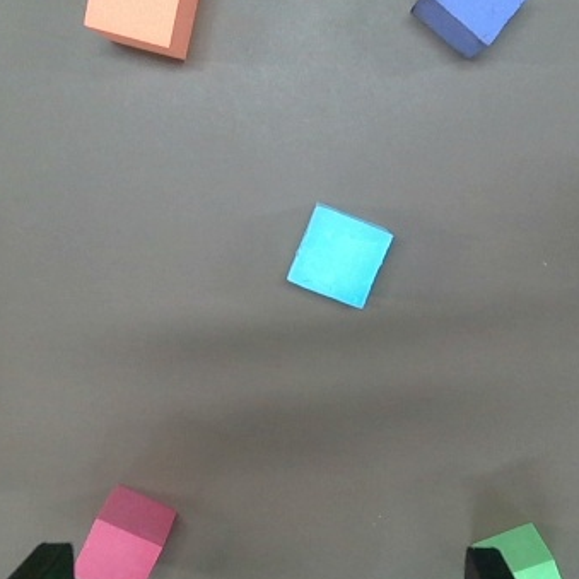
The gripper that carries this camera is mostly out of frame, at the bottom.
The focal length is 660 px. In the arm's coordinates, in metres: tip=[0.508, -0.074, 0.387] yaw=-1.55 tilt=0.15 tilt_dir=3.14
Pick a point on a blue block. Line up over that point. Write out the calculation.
Blue block: pixel (340, 251)
Spot straight below the gripper: (302, 288)
Gap right in the image: about 0.029 m
Gap up in the image: about 0.026 m
Image right, in the arm's axes = (cos(yaw), sin(yaw)) = (cos(-1.55), sin(-1.55)) = (0.021, -1.000)
Image up, in the arm's axes = (-sin(yaw), cos(yaw)) = (1.000, 0.021)
Move = gap right * image right + gap up * image up = 0.029 * (0.021, -1.000) + 0.026 * (1.000, 0.021) = (0.027, -0.028) m
New position = tip + move = (0.508, -0.074) + (0.027, -0.028) = (0.535, -0.102) m
Length of the move = sqrt(0.027^2 + (-0.028)^2) = 0.039 m
Lined up before the move (within 0.02 m)? 0.039 >= 0.02, so no
